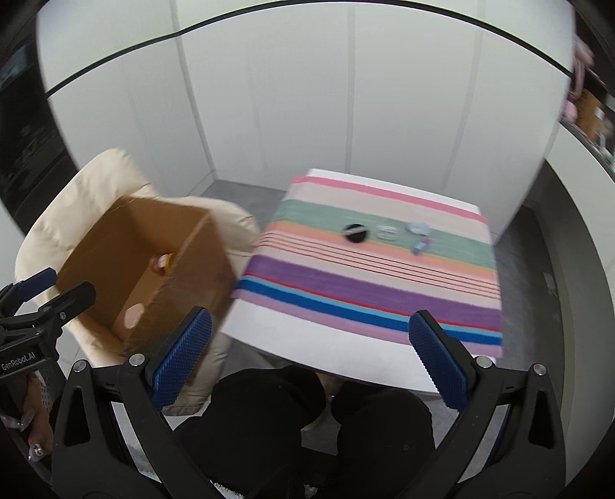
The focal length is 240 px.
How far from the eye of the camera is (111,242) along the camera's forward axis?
40.9 cm

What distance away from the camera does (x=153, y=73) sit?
725 millimetres

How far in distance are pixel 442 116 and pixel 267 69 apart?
2.457 feet

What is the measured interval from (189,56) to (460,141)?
1.347m

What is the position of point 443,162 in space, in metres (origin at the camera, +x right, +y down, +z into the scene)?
(0.580, -0.345, 0.855)

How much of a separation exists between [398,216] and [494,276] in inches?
11.47

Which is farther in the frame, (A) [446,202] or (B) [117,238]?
(A) [446,202]

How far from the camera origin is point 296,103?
2.973 feet

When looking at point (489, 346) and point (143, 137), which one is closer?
point (489, 346)

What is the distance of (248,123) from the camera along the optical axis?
107.0 centimetres

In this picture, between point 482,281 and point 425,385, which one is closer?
point 425,385

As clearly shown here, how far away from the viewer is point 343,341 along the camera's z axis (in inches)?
14.99

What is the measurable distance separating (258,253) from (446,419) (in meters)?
0.883

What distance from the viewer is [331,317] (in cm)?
41.1

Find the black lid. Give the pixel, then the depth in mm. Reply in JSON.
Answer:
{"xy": [356, 232], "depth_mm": 518}

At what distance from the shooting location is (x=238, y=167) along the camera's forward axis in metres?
1.329

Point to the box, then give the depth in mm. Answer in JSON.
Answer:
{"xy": [154, 250], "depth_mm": 543}

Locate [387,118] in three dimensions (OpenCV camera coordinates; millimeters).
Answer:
(316, -500, 819)

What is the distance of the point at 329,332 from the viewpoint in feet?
1.292
